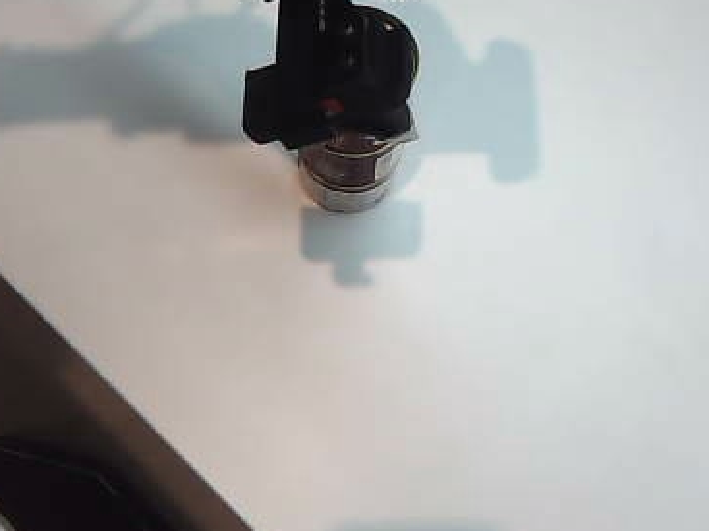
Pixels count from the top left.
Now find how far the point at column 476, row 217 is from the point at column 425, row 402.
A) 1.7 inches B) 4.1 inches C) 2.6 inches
B)

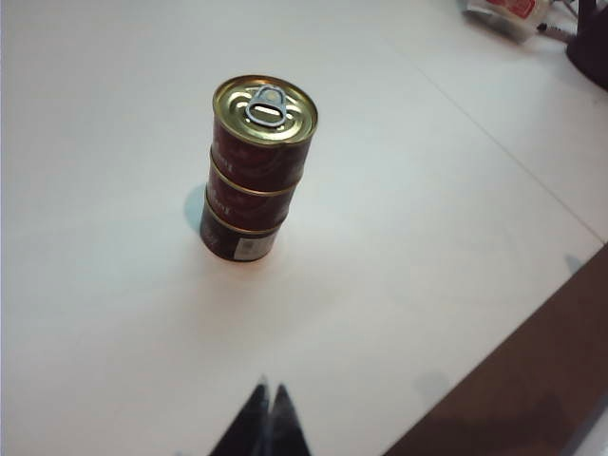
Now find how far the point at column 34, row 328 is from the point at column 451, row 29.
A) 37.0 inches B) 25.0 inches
B)

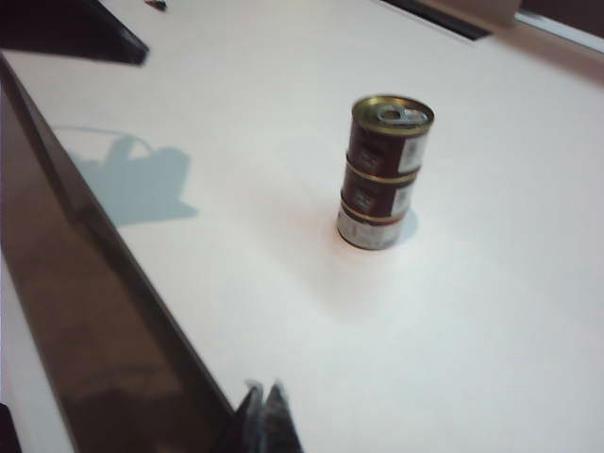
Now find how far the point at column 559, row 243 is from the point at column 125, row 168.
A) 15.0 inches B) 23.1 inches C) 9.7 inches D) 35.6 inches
A)

